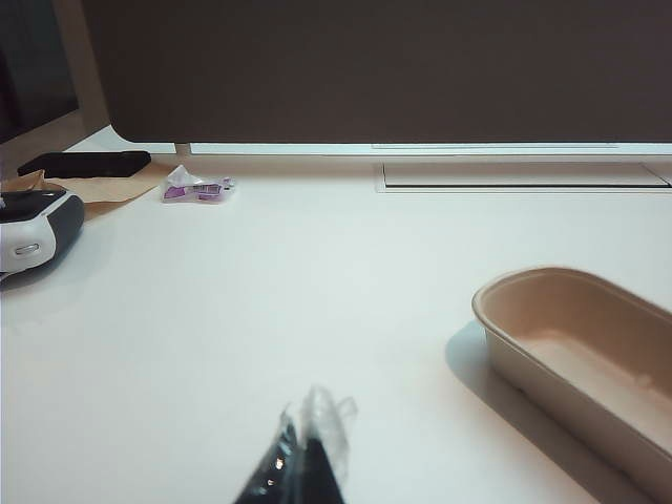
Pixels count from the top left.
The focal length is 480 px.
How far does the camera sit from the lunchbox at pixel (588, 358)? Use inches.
It's about 13.2 inches away.
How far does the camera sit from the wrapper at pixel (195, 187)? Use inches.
It's about 23.9 inches away.
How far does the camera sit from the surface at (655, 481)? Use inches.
It's about 9.1 inches away.
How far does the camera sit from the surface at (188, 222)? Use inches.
It's about 21.4 inches away.
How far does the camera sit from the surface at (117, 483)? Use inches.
It's about 10.1 inches away.
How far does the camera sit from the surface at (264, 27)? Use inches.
It's about 25.3 inches away.
